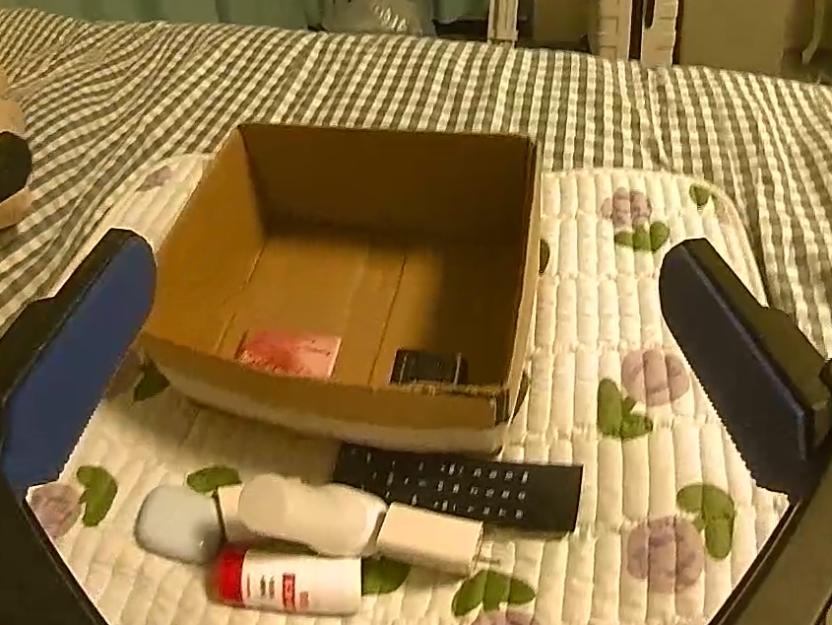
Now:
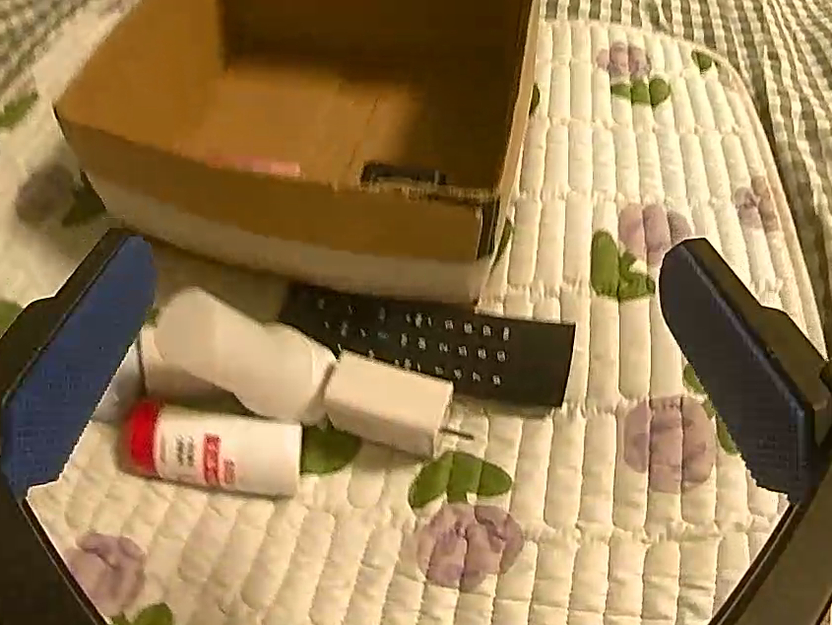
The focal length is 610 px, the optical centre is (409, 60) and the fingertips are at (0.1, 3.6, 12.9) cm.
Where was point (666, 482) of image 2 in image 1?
[662, 585]
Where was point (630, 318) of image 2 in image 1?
[631, 455]
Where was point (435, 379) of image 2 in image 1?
[467, 519]
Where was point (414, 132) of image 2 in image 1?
[436, 309]
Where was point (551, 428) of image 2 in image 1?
[567, 548]
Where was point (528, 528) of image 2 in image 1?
out of view
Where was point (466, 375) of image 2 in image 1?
[493, 512]
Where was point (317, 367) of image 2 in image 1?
[370, 516]
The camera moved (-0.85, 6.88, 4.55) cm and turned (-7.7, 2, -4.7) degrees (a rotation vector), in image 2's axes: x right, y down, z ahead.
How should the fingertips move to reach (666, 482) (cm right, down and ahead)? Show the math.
In image 1: (662, 585)
Lens distortion: too large to triangulate
Depth by eye ≈ 19.3 cm
Right of the camera ≈ 10.7 cm
Down from the camera ≈ 17.6 cm
Offset = (right, down, depth) - fingertips = (10.7, 17.6, 19.3) - (0.1, 3.6, 12.9) = (10.6, 14.0, 6.4) cm
If I closed now, would that point be between the fingertips? no
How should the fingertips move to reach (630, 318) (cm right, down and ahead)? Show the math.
In image 1: (631, 455)
Lens distortion: too large to triangulate
Depth by eye ≈ 26.5 cm
Right of the camera ≈ 10.8 cm
Down from the camera ≈ 12.6 cm
Offset = (right, down, depth) - fingertips = (10.8, 12.6, 26.5) - (0.1, 3.6, 12.9) = (10.7, 9.0, 13.6) cm
If I closed now, would that point be between the fingertips? no
